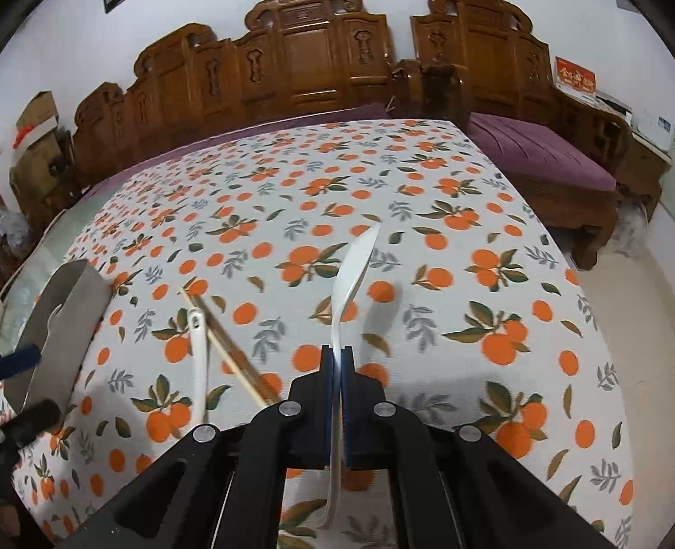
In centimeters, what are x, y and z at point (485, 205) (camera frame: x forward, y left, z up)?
(27.3, -16.9, 8.0)

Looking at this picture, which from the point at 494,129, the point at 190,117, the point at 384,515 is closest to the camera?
the point at 384,515

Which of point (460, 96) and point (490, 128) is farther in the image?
point (490, 128)

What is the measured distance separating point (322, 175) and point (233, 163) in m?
0.209

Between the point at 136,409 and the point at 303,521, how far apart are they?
0.509ft

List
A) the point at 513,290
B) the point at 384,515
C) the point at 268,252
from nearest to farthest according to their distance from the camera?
the point at 384,515 → the point at 513,290 → the point at 268,252

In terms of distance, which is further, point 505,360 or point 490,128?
point 490,128

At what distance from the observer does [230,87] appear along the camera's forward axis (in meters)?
0.988

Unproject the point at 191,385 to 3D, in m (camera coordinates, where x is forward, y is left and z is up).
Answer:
(0.169, 0.108, -0.081)

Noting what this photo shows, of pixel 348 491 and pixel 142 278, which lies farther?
pixel 142 278

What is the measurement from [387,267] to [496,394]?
0.433 feet

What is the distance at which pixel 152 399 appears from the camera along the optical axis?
0.162 metres

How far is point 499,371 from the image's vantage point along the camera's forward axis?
0.151m

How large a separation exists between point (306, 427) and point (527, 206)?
1.106 feet

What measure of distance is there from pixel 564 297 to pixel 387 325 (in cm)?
16.6

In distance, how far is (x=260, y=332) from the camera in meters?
0.196

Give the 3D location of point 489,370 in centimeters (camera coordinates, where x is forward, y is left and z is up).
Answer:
(15.2, -10.1, -6.2)

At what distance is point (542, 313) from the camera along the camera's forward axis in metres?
0.172

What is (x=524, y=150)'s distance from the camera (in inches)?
22.81

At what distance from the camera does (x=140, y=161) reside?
3.924ft

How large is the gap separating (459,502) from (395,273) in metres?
0.186

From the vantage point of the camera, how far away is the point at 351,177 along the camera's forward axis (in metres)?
0.342

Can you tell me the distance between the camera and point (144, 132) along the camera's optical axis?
1096 mm
